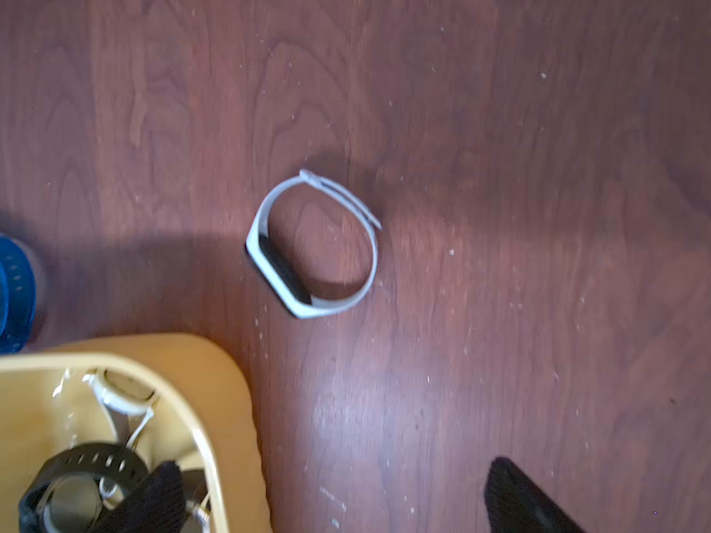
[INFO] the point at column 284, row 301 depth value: 18.0 cm
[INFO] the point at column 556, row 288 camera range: 18.1 cm
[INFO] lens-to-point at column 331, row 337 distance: 19.7 cm
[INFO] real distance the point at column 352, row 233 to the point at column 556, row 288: 10.3 cm
